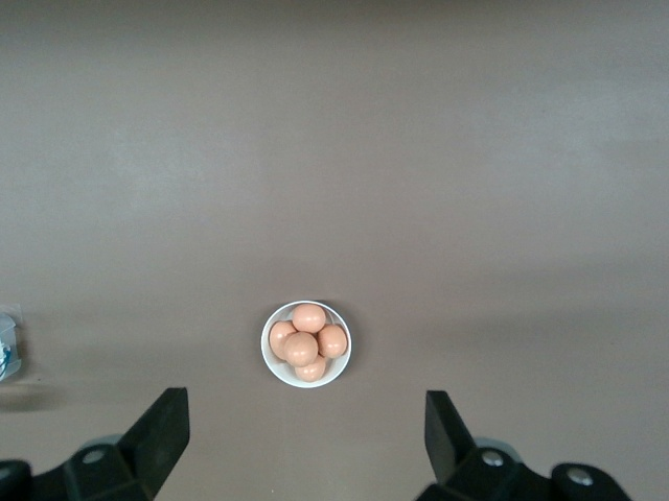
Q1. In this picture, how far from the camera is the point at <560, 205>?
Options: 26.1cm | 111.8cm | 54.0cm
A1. 54.0cm

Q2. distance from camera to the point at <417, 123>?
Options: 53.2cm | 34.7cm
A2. 53.2cm

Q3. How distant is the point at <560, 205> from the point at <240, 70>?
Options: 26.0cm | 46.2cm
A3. 46.2cm

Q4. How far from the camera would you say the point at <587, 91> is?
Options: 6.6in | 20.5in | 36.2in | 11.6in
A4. 20.5in

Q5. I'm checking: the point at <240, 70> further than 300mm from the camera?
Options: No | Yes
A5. Yes

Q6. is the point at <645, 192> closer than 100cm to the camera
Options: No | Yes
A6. Yes

